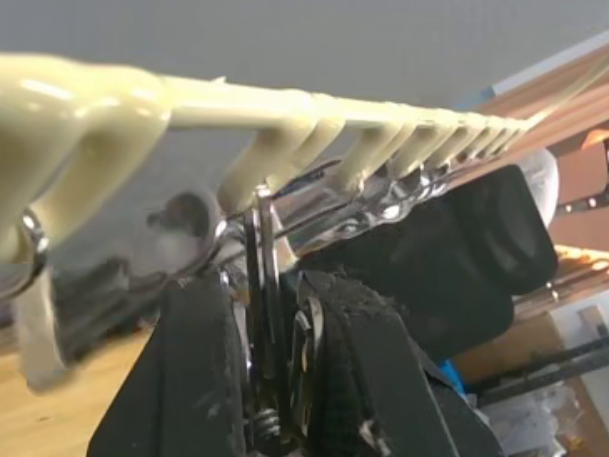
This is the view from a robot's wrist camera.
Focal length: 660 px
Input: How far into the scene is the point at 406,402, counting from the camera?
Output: 70 mm
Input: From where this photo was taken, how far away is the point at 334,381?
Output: 77 mm
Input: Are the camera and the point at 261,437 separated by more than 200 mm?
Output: No
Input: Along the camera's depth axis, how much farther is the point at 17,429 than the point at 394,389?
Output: 265 mm
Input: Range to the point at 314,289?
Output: 88 mm
